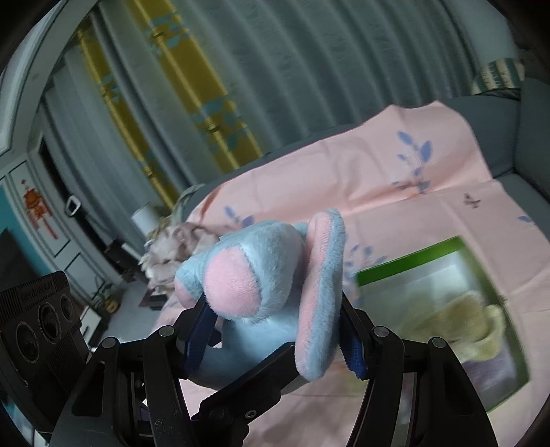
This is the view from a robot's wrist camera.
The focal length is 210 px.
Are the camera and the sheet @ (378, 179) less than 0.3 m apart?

No.

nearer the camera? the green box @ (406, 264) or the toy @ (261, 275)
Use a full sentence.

Of the green box @ (406, 264) and the toy @ (261, 275), the lower depth value goes to the toy.

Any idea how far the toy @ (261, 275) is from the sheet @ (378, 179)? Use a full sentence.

The toy @ (261, 275) and the sheet @ (378, 179) are 0.547 m apart.

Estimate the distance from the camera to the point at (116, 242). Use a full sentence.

The distance between the lens and the point at (116, 242) is 1.162 m.

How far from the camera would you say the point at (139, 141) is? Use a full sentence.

From the lens, the point at (139, 141) is about 0.994 m away.

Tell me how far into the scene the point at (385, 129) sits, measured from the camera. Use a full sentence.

The estimated depth of the point at (385, 129) from the camera is 0.470 m.

